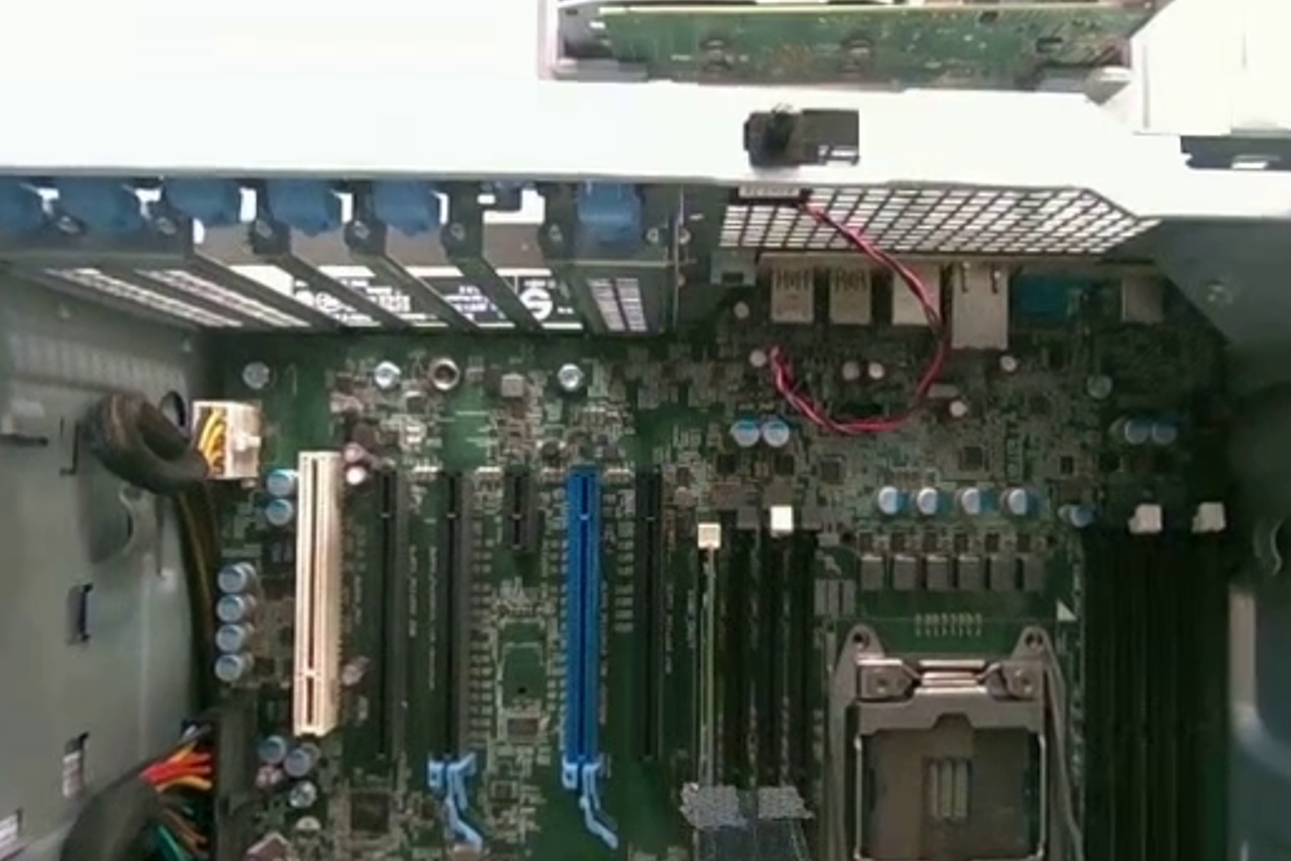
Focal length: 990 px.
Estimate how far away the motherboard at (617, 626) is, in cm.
31.1
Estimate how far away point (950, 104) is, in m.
0.169
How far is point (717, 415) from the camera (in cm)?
31.7
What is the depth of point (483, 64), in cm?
33.2
